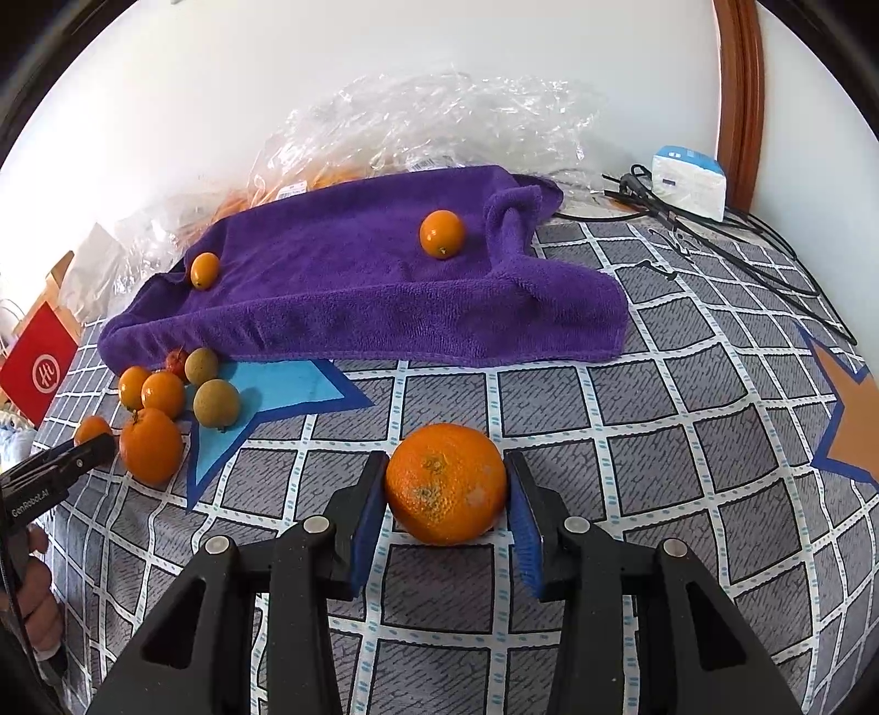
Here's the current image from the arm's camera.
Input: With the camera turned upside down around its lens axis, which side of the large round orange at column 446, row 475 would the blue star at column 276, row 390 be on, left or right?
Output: right
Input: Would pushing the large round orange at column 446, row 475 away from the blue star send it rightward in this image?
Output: yes
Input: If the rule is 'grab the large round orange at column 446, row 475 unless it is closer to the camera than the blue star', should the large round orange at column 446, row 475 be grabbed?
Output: no
